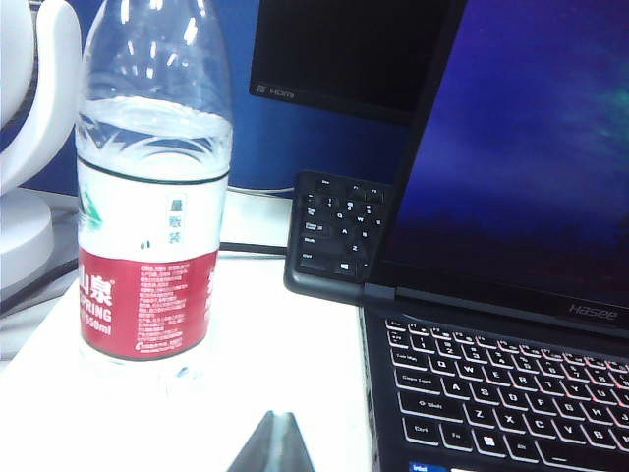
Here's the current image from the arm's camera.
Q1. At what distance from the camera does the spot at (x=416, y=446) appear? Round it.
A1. roughly 23 cm

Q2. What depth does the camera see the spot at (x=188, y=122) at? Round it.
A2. roughly 18 cm

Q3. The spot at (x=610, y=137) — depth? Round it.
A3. roughly 28 cm

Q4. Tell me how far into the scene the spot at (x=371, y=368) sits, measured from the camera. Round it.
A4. roughly 27 cm

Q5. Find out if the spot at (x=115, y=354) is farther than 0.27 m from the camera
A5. no

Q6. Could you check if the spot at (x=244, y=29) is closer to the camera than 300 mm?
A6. no

